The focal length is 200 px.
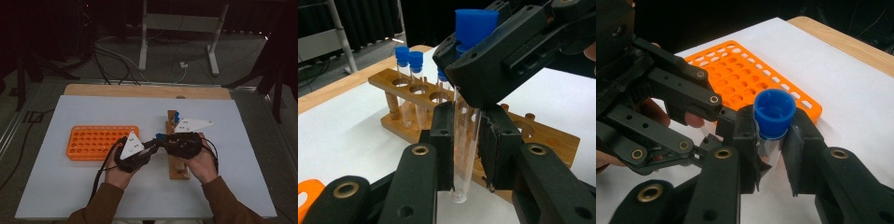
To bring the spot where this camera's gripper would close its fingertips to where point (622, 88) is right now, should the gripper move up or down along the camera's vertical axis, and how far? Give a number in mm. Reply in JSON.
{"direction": "up", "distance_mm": 20}

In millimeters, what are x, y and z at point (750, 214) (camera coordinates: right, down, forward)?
(6, 116, 230)

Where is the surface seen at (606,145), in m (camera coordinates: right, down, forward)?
(-0.069, 0.016, 0.101)

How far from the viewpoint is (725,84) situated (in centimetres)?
31.9

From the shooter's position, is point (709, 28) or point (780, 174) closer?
point (780, 174)

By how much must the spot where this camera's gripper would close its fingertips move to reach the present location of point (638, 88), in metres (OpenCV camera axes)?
(-0.081, -0.022, 0.021)

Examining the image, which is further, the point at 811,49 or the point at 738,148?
the point at 811,49

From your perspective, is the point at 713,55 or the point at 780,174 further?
the point at 713,55

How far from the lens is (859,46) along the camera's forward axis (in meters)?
0.47

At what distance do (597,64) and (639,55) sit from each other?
0.03 meters

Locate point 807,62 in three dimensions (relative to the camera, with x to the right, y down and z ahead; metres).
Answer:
(0.129, -0.101, 0.412)

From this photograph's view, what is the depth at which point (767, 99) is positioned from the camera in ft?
0.24

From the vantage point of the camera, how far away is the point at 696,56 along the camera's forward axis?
378mm

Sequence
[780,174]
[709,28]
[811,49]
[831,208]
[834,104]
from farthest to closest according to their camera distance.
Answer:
[709,28] → [811,49] → [834,104] → [780,174] → [831,208]

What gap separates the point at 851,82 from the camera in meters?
0.36

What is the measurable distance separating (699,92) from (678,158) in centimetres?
4.6

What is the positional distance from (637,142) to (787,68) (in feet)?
1.13

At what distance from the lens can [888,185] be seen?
23.5 cm

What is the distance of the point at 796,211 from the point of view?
227mm

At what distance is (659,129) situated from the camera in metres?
0.11

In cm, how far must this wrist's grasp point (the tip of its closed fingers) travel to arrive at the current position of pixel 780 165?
17.0

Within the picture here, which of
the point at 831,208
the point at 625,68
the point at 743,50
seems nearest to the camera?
the point at 831,208

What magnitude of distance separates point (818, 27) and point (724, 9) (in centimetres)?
71.0

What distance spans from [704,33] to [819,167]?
112.8 centimetres

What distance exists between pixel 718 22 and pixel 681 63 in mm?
1076

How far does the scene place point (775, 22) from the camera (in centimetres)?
55.0

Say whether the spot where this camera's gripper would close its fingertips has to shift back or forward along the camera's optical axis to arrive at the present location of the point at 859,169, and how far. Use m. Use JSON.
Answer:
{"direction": "back", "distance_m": 0.053}
